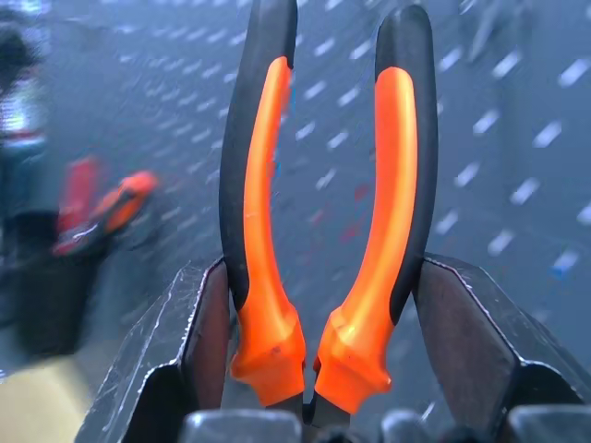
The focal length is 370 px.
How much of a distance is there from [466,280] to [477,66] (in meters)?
0.123

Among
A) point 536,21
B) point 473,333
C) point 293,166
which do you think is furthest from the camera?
point 293,166

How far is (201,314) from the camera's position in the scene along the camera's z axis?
70 millimetres

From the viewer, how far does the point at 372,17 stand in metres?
0.184

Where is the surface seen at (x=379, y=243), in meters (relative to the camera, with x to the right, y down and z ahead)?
(0.022, 0.005, 0.090)

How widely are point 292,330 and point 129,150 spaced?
0.984 feet

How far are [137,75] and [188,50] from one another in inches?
2.99

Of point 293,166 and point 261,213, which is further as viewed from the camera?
point 293,166

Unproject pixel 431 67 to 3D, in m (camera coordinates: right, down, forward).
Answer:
(0.035, -0.039, 0.090)

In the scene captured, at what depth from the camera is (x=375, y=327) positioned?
0.283ft

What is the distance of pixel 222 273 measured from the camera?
87 millimetres

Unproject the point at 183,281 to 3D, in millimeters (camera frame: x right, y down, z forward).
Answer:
(-23, 13, 80)

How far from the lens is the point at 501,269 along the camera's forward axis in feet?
0.514

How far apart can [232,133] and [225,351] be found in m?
0.052

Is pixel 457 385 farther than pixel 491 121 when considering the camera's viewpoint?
No

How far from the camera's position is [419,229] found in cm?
8.7

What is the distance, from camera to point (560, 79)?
143mm

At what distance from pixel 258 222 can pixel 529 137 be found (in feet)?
0.424

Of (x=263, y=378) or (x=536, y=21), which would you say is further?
(x=536, y=21)

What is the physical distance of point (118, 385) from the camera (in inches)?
2.28

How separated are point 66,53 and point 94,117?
0.344ft

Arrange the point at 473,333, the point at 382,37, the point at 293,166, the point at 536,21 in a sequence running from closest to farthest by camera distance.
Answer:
the point at 473,333, the point at 382,37, the point at 536,21, the point at 293,166

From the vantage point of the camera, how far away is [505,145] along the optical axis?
15.5cm
